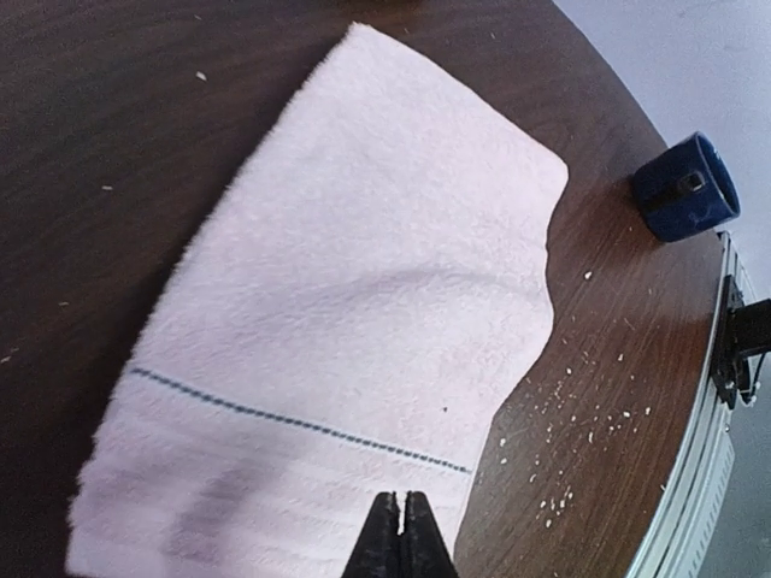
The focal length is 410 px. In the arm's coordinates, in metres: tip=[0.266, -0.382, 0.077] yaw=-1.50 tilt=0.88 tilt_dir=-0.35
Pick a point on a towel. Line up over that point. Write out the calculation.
Towel: pixel (346, 324)
Where the gripper would land: (339, 490)
Offset right in the image ≈ -0.002 m
Offset up in the image ≈ 0.061 m
Image right, in the arm's axes = (cos(yaw), sin(yaw)) = (cos(-1.50), sin(-1.50)) = (0.071, -0.997)
Image up, in the arm's axes = (-sin(yaw), cos(yaw)) = (0.997, 0.071)
Move = offset right * image right + offset up * image up = -0.002 * (0.071, -0.997) + 0.061 * (0.997, 0.071) = (0.061, 0.006) m
Goal = tip + move = (0.266, -0.382) + (0.061, 0.006) = (0.327, -0.376) m
Length of the move = sqrt(0.061^2 + 0.006^2) = 0.061 m
Lined up to begin with (within 0.02 m)? 0.061 >= 0.02, so no
